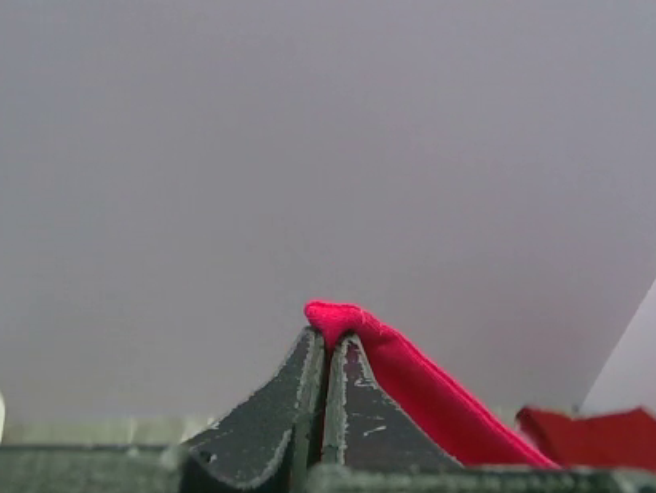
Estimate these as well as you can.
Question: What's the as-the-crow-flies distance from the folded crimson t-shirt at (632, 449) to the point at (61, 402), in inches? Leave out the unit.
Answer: 31.1

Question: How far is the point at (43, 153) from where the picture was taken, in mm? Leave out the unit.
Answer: 631

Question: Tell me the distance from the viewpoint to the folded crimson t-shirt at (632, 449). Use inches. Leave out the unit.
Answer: 34.6

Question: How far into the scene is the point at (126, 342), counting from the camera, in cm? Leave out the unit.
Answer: 76.8

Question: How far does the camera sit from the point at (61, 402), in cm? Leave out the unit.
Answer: 78.4

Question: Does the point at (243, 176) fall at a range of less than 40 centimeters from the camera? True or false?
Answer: False.

